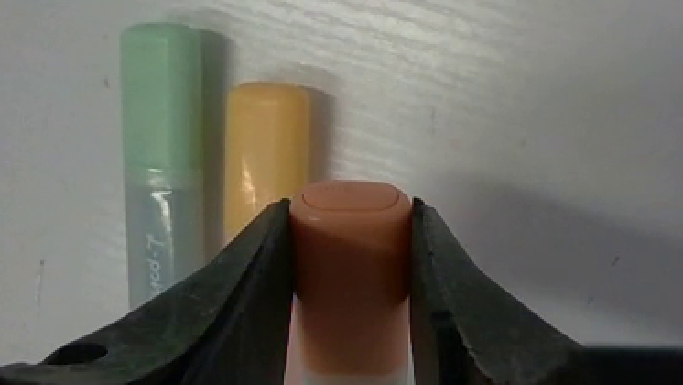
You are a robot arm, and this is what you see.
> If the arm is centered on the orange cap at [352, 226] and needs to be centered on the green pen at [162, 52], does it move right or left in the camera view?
left
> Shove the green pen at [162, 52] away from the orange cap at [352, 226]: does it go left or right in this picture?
left
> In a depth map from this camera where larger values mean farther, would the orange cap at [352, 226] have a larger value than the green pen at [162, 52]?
no
